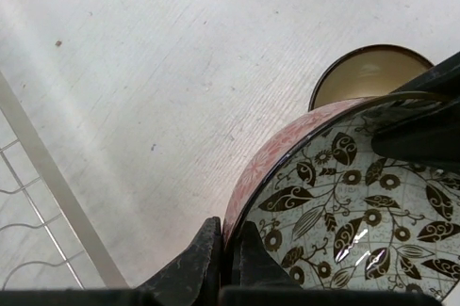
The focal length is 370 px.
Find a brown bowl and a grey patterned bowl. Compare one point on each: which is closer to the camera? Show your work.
Brown bowl: pixel (372, 71), depth ≈ 30.8 cm
Grey patterned bowl: pixel (350, 217), depth ≈ 18.6 cm
Comparison: 18.6 < 30.8
Answer: grey patterned bowl
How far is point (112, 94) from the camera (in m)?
0.364
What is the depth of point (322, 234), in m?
0.186
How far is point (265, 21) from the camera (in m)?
0.349
